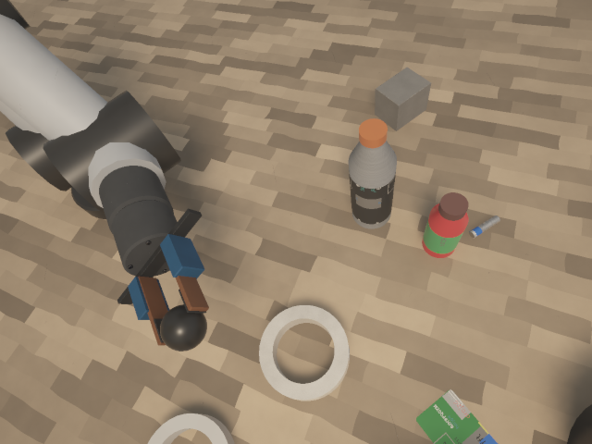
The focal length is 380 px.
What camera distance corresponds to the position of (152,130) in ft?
1.444

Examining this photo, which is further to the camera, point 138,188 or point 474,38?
point 474,38

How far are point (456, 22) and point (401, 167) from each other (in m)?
0.353

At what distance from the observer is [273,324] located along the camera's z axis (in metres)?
0.475

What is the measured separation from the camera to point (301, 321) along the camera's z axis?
0.485 metres

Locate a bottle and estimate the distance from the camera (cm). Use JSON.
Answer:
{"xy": [446, 226], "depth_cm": 43.5}

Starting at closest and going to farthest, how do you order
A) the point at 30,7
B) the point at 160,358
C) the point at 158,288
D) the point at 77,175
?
1. the point at 158,288
2. the point at 77,175
3. the point at 160,358
4. the point at 30,7

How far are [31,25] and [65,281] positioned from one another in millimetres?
785

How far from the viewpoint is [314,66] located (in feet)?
2.368

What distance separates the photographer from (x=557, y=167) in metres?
0.538

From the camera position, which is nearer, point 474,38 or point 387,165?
point 387,165

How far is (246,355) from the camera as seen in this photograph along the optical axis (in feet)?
1.596

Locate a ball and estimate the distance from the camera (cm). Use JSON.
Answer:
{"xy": [182, 328], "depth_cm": 31.1}

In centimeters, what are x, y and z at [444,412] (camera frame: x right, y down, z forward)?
(16.6, 21.3, 42.0)

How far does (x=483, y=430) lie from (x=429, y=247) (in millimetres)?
213

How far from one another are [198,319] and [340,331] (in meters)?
0.201

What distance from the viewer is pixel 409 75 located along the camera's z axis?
0.590 meters

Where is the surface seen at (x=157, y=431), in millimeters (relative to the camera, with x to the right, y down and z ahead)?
(-162, 245, 439)

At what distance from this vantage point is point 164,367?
497 mm
